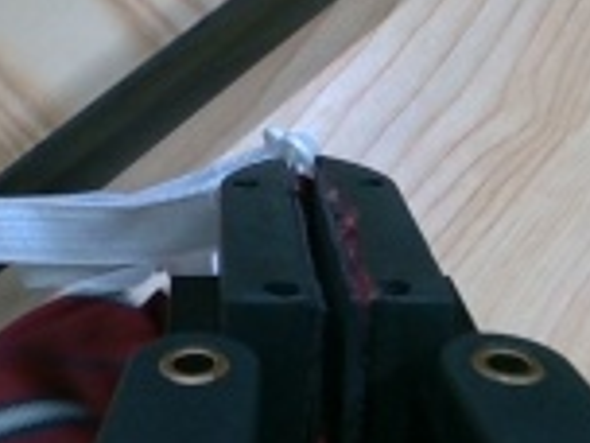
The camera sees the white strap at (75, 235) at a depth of 157 mm.
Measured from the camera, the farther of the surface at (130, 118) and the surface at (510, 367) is the surface at (130, 118).
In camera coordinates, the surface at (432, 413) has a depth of 77 mm.
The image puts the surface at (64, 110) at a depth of 203 mm.
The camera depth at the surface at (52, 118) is 202 mm.
